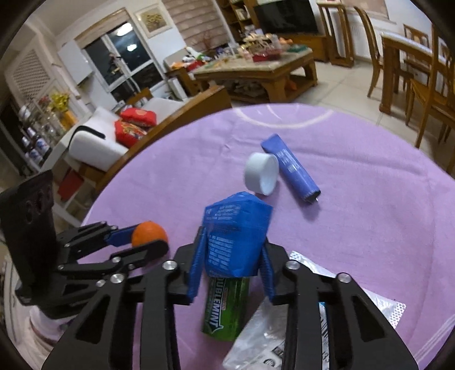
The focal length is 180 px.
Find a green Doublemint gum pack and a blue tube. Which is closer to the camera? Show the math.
Green Doublemint gum pack: pixel (225, 307), depth ≈ 9.8 cm
Blue tube: pixel (289, 168), depth ≈ 16.2 cm
Comparison: 9.8 < 16.2
Answer: green Doublemint gum pack
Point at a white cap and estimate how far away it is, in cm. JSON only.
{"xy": [262, 173], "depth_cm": 14.6}
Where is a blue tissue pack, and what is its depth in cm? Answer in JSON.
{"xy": [235, 227], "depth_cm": 10.0}
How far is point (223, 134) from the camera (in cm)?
24.7
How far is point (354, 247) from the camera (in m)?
0.109
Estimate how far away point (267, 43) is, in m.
1.359
